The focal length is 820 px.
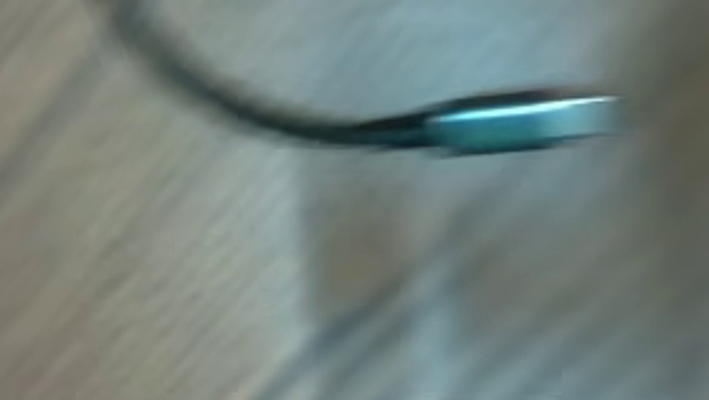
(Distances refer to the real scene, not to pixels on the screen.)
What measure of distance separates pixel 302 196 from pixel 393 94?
30 mm

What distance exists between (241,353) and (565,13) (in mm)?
105

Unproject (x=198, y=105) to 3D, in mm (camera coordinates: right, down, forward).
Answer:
(-35, -21, 187)

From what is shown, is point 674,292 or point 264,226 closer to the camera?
point 674,292

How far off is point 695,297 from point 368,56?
0.083m

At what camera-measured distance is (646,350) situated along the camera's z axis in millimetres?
167

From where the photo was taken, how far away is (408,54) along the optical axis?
0.565 feet

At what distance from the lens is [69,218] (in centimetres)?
20.1

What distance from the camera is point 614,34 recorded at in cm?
16.0

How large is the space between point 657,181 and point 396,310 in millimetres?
61

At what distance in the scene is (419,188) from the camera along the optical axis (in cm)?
17.6

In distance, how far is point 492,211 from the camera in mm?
172

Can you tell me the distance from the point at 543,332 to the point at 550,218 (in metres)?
0.024

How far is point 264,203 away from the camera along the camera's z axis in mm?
186

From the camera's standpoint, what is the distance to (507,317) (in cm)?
17.4

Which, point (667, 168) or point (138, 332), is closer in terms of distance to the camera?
point (667, 168)

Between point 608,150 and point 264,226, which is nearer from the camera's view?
point 608,150

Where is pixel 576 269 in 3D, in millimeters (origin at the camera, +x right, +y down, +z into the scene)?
(46, 14, 169)

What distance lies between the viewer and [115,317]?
0.201 meters

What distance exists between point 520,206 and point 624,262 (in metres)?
0.024

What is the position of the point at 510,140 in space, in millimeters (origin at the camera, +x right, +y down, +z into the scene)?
(32, -12, 169)
